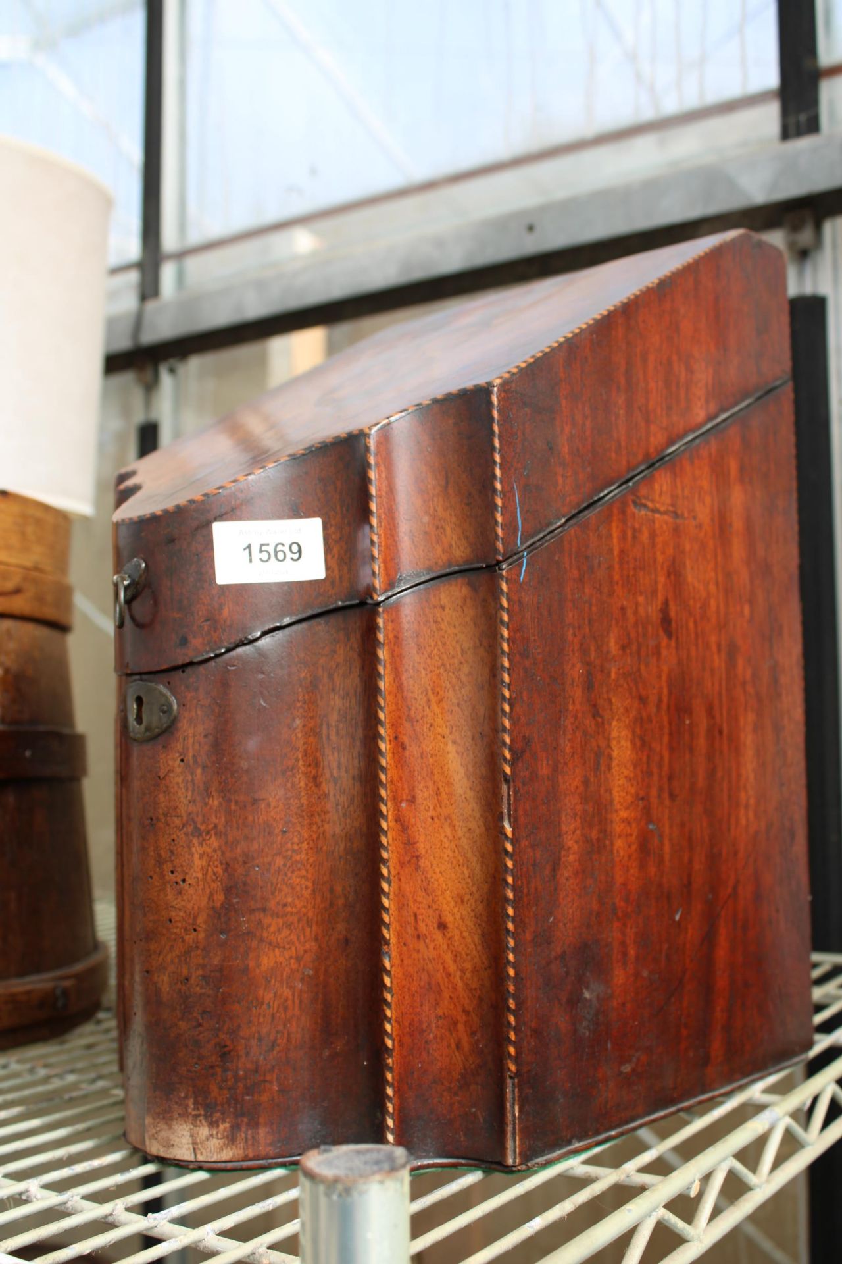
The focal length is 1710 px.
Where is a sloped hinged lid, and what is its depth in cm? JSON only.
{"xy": [442, 445], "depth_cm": 65.1}
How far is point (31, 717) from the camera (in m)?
0.87
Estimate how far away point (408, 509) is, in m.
0.65
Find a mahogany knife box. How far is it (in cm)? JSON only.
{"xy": [473, 732], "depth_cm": 65.1}
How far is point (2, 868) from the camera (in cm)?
83.6
